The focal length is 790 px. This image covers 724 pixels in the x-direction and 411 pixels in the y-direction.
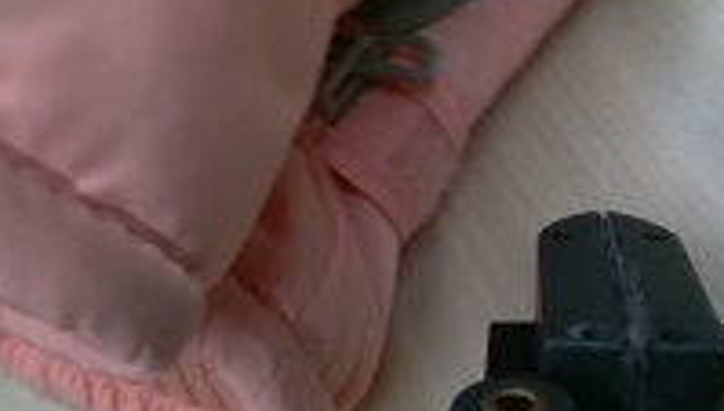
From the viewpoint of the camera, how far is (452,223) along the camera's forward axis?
0.463 ft

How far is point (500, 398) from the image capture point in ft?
0.227

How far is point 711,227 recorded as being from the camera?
122 millimetres

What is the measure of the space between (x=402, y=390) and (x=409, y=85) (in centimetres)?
5.3

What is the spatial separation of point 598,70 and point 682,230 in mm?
35

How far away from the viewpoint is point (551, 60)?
14.7 centimetres

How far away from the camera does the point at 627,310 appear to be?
77mm

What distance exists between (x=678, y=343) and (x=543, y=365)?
0.043ft

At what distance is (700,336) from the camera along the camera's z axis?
0.070m

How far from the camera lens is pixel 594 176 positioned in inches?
5.28

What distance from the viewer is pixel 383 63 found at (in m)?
0.140

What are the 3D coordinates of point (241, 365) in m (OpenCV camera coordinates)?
(-0.013, 0.018, 0.092)

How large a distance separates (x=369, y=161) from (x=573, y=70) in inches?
1.67

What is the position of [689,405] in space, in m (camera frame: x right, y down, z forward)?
(0.031, 0.019, 0.070)

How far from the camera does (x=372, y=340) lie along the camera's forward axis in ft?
0.410

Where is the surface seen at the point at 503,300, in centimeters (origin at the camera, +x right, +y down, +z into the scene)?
(2.4, 1.6, 13.2)

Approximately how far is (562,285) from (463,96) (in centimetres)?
6.5

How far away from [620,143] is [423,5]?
43 mm
